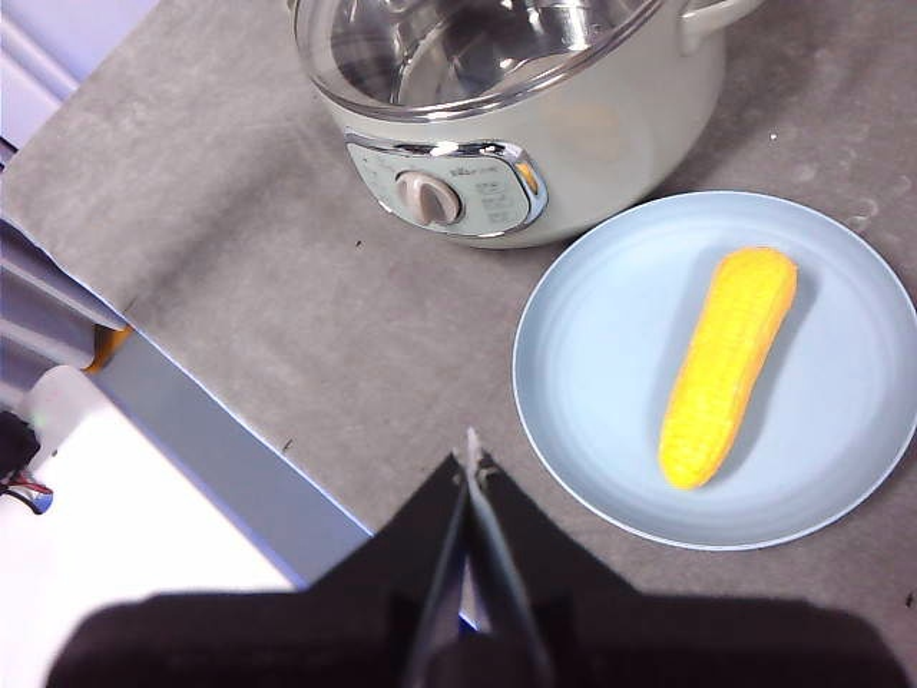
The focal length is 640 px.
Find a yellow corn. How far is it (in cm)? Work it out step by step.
Position in the image: (728, 363)
Edge pixels: (681, 489), (767, 248)
Apparent size = √((767 - 681)² + (489 - 248)²) = 256 px
Actual size ≈ 13.1 cm
Depth = focal length × actual size / apparent size = 640 × 13.1 / 256 = 32.8 cm
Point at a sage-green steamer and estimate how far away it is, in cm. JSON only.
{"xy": [602, 128], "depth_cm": 33.0}
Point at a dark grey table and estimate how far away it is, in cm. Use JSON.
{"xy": [258, 258], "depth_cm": 50.7}
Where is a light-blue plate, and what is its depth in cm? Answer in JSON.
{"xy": [602, 330], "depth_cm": 38.1}
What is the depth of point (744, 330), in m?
0.317
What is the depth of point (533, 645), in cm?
7.4
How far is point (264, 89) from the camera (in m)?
0.602
